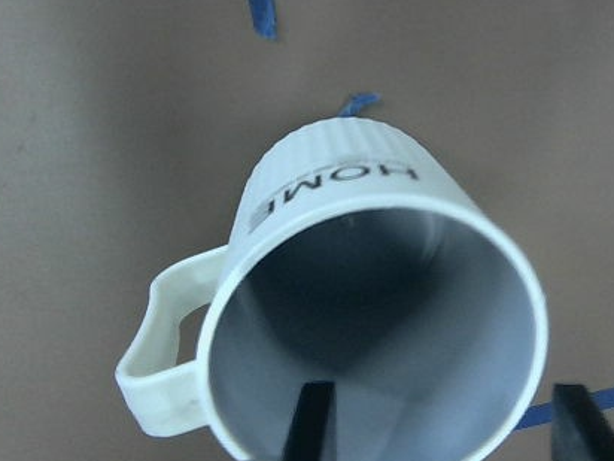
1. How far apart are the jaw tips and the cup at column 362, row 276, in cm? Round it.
About 10 cm.
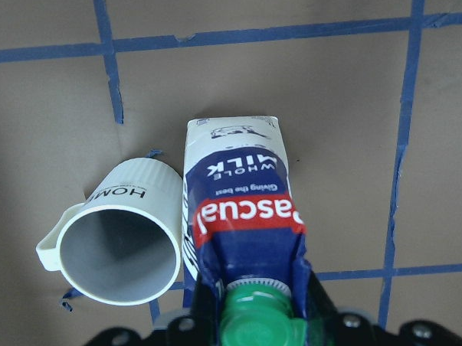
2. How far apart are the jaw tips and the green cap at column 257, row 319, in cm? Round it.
About 3 cm.
